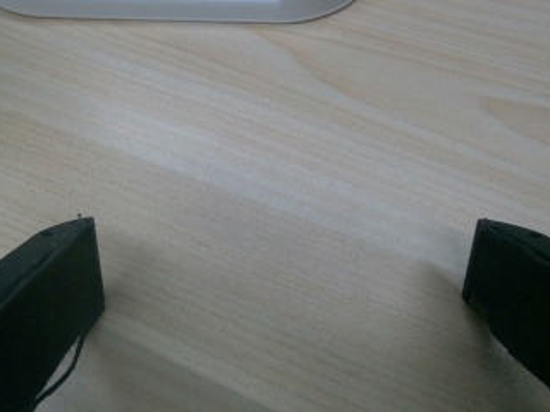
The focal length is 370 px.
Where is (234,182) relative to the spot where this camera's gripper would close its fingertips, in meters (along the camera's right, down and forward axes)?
(-0.013, -0.014, 0.001)

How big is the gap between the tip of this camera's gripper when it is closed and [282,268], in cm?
1.5

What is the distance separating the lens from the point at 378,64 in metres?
0.139

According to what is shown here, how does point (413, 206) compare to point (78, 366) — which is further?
point (413, 206)

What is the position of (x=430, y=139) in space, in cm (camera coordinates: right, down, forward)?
(5.0, -2.1, 12.4)

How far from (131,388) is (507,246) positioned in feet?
0.284

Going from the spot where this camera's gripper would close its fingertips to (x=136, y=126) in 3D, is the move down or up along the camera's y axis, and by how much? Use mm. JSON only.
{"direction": "up", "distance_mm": 33}

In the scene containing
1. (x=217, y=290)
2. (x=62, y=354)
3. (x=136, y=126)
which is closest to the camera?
(x=62, y=354)

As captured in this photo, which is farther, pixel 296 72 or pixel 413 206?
pixel 296 72

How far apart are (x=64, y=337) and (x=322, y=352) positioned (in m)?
0.058

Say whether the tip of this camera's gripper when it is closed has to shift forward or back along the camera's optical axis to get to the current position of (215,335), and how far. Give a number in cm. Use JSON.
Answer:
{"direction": "back", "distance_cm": 1.9}

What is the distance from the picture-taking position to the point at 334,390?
0.293 ft

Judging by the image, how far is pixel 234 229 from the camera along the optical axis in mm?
107

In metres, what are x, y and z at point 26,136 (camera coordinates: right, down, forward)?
(-0.083, -0.023, 0.118)

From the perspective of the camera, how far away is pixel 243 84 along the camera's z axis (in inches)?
5.19

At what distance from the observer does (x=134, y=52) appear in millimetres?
137

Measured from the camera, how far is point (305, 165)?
118mm

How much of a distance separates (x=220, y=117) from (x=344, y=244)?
0.191 feet

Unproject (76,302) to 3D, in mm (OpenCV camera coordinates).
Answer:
(-40, 20, 73)

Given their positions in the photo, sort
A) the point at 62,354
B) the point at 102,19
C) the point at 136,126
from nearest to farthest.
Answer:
the point at 62,354, the point at 136,126, the point at 102,19

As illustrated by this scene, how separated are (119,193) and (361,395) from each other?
8.6 centimetres

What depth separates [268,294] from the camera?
99 mm

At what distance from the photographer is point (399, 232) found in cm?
10.9

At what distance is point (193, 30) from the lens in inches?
5.64

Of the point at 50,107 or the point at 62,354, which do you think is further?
the point at 50,107

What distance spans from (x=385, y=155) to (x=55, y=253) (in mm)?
96

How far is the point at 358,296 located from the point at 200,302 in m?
0.042
